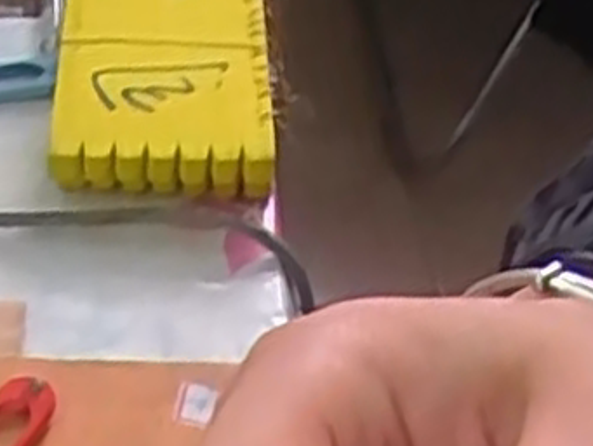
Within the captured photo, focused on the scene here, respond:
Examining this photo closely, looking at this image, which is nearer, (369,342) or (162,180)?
(369,342)

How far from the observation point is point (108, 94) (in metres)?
0.44

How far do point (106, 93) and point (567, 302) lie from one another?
23.7 cm

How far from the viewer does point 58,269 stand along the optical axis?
1.330 ft

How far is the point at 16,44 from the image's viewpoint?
48.4cm

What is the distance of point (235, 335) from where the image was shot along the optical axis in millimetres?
393

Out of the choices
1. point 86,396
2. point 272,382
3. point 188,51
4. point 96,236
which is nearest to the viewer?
point 272,382

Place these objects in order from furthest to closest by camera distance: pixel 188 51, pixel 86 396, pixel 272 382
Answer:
pixel 188 51
pixel 86 396
pixel 272 382

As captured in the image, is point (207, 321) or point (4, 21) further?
point (4, 21)

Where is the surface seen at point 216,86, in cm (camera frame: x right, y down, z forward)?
(-3.0, -5.1, 45.1)

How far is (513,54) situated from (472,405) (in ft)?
3.96

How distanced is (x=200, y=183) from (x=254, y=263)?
0.124ft

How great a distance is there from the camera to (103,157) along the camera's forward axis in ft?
1.37

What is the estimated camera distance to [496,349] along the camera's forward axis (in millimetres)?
200

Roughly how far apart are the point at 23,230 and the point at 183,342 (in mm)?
71

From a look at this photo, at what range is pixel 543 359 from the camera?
199mm

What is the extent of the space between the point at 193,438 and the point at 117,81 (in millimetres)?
146

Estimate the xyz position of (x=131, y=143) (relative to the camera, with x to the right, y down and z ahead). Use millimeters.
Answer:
(-58, -28, 420)

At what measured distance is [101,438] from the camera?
1.171 ft

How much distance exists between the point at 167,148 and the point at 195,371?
3.32 inches

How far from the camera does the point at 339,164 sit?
157.8 cm

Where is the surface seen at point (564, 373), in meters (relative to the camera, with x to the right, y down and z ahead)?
(0.042, 0.023, 0.196)

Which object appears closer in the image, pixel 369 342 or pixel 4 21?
pixel 369 342
